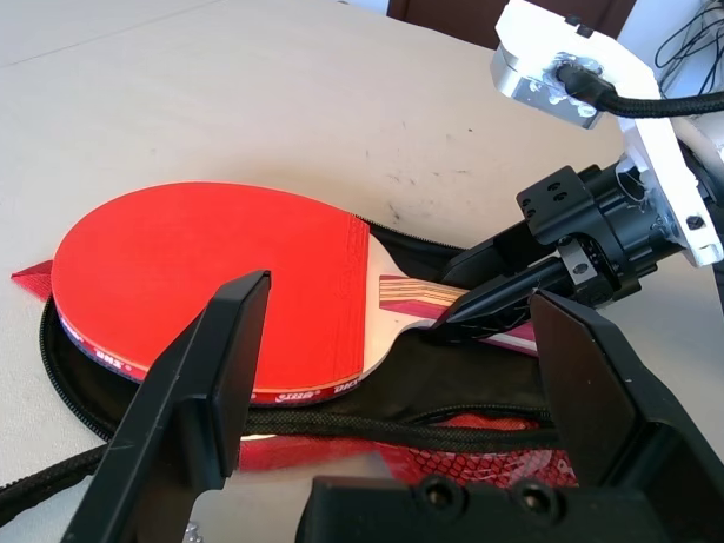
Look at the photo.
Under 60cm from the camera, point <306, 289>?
Yes
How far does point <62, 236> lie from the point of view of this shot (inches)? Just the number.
10.5
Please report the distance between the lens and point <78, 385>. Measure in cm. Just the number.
20.4
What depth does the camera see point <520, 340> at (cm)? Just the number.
24.6
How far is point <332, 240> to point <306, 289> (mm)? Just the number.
42
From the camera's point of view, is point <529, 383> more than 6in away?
Yes
